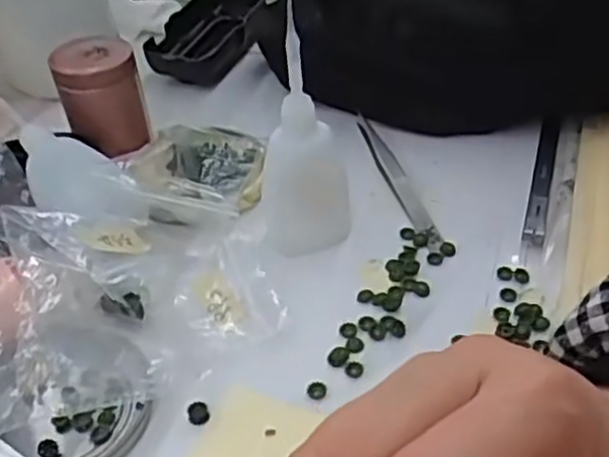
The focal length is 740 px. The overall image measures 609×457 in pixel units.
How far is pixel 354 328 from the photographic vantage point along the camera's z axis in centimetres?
34.0

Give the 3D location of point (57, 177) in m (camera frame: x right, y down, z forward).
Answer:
(-0.125, -0.025, 0.394)

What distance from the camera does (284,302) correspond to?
344 millimetres

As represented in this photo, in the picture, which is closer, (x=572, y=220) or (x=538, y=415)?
(x=538, y=415)

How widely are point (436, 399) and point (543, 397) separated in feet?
0.073

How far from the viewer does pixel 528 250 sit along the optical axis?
1.212 feet

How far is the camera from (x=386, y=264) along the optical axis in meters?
0.372

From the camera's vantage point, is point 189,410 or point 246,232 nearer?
point 189,410

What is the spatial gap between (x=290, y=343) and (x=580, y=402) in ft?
0.622

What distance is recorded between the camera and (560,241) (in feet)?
1.223

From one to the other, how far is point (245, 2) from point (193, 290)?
0.930 ft

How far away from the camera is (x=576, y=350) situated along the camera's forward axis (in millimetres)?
251

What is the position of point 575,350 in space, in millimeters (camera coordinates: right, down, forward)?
(95, 43, 251)

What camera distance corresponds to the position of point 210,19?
584 millimetres

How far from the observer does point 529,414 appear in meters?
0.145

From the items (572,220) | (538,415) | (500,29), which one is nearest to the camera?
(538,415)

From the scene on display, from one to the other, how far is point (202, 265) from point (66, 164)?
0.088 meters

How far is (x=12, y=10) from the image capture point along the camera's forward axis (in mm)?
486

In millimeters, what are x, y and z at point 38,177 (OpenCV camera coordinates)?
(-136, -25, 400)

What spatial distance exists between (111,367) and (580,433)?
228mm

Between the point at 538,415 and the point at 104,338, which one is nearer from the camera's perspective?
the point at 538,415

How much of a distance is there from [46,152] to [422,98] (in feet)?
0.715

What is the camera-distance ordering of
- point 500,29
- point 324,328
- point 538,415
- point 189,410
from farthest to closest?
point 500,29 > point 324,328 > point 189,410 > point 538,415
